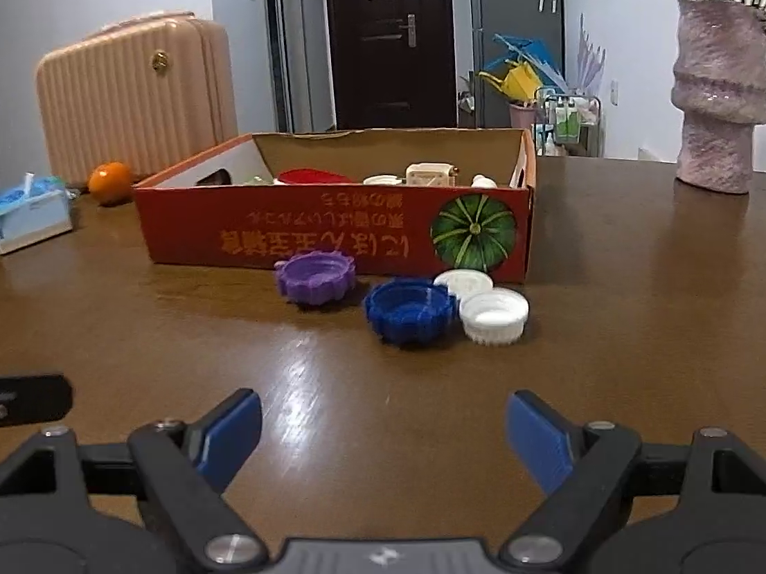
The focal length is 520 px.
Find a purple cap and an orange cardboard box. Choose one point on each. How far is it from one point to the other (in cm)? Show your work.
Purple cap: at (314, 278), depth ≈ 34.3 cm
Orange cardboard box: at (336, 234), depth ≈ 36.9 cm
Gap in the image plane ≈ 3.4 cm
Depth gap = 36.9 − 34.3 = 2.6 cm
Straight-line distance = √(gap in the image plane² + depth gap²) = √(3.4² + 2.6²) = 4.3 cm
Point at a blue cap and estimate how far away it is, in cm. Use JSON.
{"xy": [409, 310], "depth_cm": 31.1}
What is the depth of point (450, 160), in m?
0.544
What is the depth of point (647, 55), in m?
1.333
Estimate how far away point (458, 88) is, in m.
4.555
